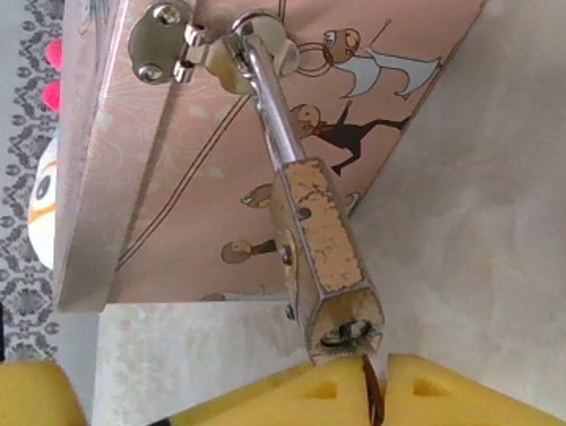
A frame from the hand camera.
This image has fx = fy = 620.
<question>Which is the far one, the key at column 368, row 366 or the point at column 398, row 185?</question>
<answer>point at column 398, row 185</answer>
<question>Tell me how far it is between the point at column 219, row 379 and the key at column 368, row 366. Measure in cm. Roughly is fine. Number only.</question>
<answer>25</answer>
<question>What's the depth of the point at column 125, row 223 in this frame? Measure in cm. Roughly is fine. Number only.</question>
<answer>19</answer>
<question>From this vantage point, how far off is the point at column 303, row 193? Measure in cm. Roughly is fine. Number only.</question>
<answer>10</answer>
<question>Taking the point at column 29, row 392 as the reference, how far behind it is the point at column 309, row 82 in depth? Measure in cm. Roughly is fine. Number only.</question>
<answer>8</answer>
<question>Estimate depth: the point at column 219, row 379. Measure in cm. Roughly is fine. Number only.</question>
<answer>33</answer>
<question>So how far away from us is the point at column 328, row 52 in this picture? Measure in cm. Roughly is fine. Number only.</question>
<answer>15</answer>
